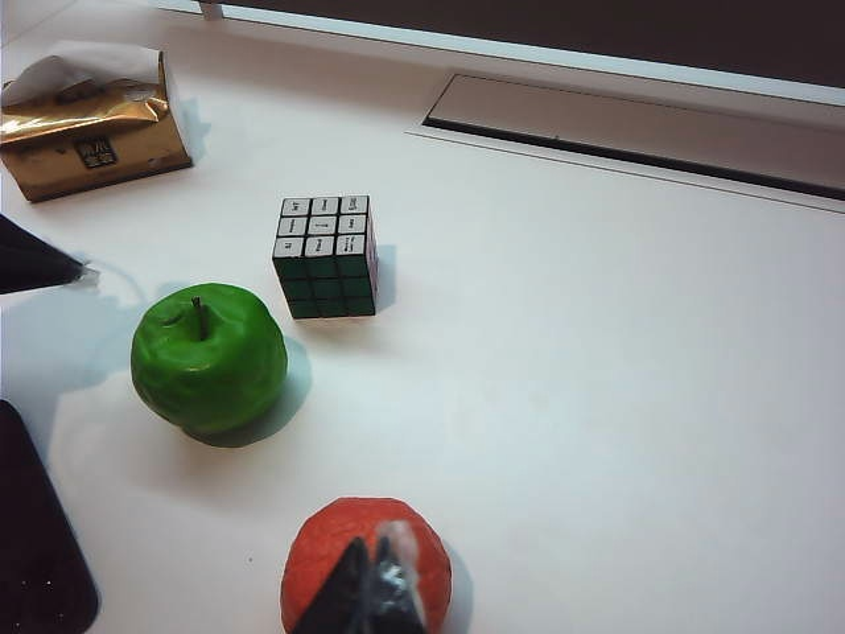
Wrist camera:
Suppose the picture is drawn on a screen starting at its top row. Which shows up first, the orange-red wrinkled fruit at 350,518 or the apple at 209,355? the apple
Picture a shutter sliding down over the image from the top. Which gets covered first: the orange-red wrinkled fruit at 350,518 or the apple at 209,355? the apple
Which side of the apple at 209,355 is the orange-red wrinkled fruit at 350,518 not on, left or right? left
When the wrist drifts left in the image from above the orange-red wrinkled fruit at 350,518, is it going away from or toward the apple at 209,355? toward
